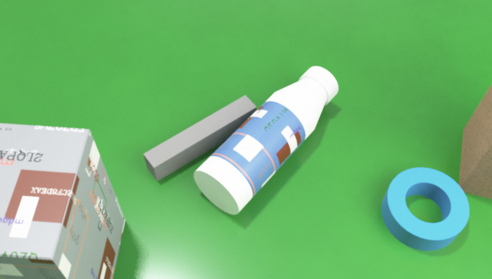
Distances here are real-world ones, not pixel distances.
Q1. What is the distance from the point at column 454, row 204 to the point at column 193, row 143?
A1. Roughly 19.2 cm

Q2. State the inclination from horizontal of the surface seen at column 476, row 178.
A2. Roughly 90 deg

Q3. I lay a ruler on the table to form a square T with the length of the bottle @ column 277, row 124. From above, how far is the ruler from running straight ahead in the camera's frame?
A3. Roughly 51 deg

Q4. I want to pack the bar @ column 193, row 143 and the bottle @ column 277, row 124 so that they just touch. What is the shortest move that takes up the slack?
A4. Roughly 0.4 cm

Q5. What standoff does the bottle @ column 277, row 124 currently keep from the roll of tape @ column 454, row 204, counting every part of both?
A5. Roughly 7.0 cm

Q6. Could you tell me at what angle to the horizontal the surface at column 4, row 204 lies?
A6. Roughly 0 deg

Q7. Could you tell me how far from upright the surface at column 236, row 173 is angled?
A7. Roughly 67 deg

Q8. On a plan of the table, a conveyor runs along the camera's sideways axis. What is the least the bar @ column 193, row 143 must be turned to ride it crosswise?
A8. Roughly 52 deg

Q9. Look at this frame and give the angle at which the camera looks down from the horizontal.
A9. Roughly 56 deg

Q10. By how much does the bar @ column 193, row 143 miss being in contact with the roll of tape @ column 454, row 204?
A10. Roughly 11.7 cm

